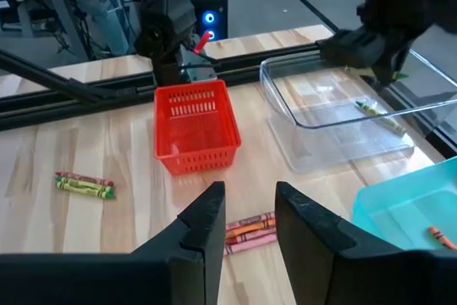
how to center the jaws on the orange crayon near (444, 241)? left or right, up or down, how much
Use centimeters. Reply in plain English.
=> Jog 23.7 cm right and 15.2 cm down.
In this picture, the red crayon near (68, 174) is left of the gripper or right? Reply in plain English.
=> The answer is left.
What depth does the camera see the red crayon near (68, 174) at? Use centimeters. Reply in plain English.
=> It's about 39.3 cm away.
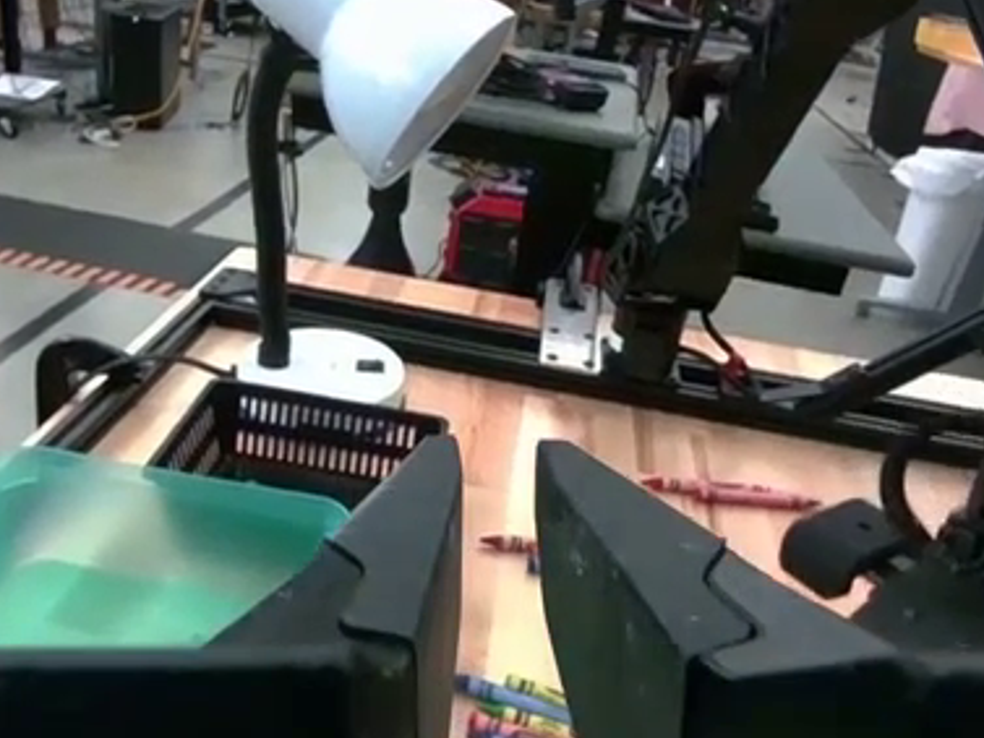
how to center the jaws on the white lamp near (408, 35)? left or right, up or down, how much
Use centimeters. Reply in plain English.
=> Jog 2.1 cm left and 4.9 cm up.
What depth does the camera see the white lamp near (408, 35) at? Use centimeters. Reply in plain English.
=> It's about 45.9 cm away.
